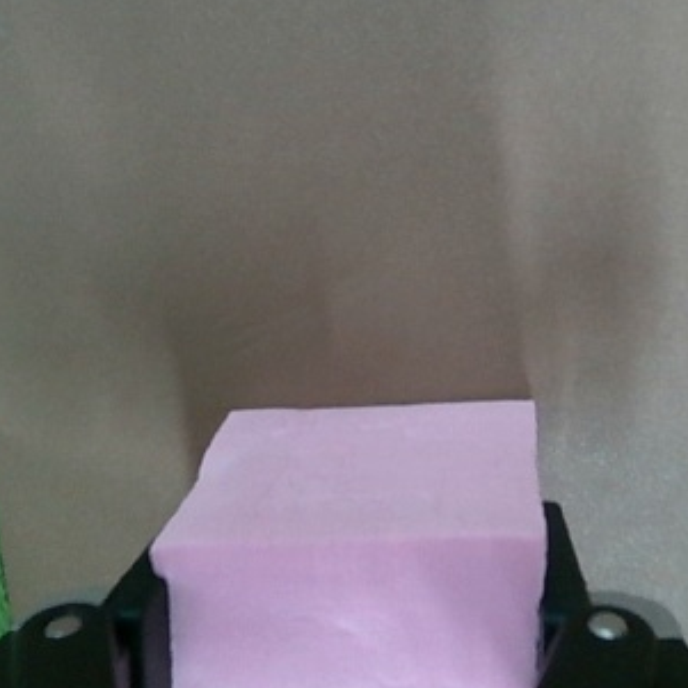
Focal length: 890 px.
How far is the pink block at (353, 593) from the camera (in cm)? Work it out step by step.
Actual size ≈ 5.4 cm
Opposite edges: (170, 595), (540, 591)
Size in pixels = sqrt((540 - 170)^2 + (595 - 591)^2) = 370 px
Depth = focal length * actual size / size in pixels = 890 * 5.4 / 370 = 13.0 cm
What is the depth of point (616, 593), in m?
0.180
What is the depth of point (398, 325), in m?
0.178
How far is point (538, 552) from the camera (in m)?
0.127
